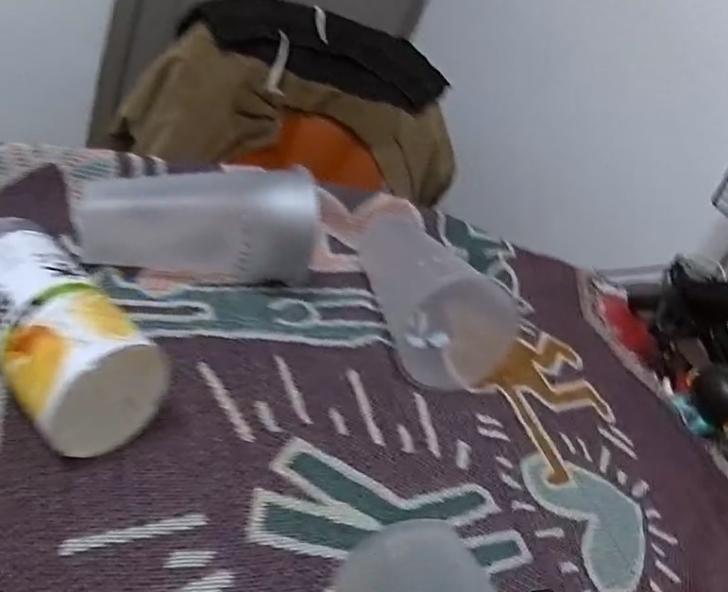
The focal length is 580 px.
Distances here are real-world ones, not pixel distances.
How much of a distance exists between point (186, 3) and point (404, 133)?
0.845 metres

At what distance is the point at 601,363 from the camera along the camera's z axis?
21.50 inches

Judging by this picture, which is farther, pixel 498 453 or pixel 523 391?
pixel 523 391

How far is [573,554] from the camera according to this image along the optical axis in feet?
1.007

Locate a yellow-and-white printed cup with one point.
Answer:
(68, 344)

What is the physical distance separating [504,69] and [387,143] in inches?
21.96

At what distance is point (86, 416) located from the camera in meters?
0.216

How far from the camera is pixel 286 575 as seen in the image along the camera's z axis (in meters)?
0.224

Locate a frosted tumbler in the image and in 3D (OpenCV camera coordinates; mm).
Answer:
[196,227], at (-105, -46, 362)

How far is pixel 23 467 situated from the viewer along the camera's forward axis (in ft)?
0.695

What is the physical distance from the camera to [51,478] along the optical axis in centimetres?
21.4

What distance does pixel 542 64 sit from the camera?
4.218 feet

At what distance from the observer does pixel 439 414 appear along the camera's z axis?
0.365 metres

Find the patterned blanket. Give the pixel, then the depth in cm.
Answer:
(162, 523), 22.0 cm

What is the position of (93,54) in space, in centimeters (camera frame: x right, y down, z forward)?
(-70.3, -71.6, 140.8)

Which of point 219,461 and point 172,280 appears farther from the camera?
point 172,280

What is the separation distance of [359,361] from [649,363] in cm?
41.6

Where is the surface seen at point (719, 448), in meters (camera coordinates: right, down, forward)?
(0.377, 0.132, 0.509)

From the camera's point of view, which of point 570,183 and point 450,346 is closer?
point 450,346

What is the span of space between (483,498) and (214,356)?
17.6cm
